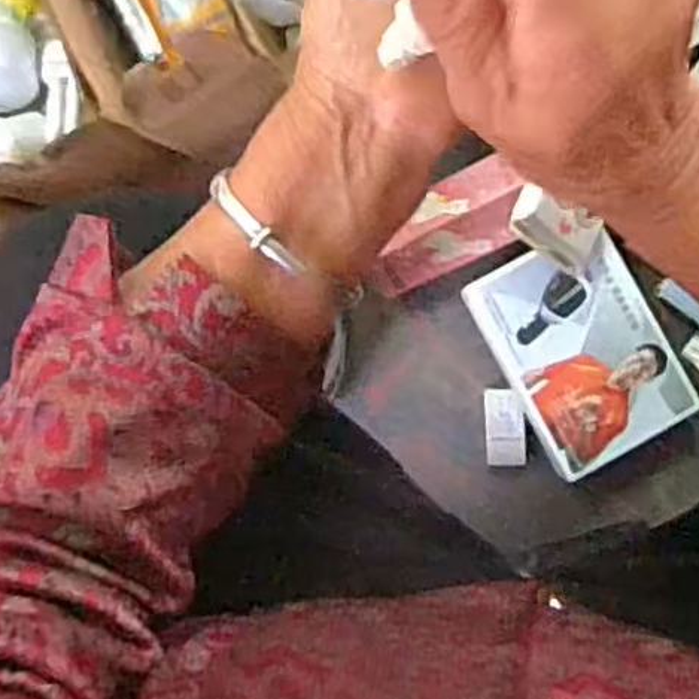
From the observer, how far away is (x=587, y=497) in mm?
786

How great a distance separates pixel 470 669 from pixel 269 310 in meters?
0.131

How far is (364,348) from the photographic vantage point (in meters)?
0.804

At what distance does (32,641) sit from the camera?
0.286m

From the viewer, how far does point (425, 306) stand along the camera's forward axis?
2.597 ft

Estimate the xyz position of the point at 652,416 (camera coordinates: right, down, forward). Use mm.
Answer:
(238, 51, 728)

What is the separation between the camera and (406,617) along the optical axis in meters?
0.350

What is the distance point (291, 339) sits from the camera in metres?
0.322

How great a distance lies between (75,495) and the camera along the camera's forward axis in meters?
0.314

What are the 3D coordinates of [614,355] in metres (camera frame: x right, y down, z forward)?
(0.209, 0.004, 0.731)

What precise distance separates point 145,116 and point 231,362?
41.1cm

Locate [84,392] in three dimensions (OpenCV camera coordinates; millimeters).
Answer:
(-82, 12, 319)

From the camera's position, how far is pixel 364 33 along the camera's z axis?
0.286 metres

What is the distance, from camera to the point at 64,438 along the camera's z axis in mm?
317
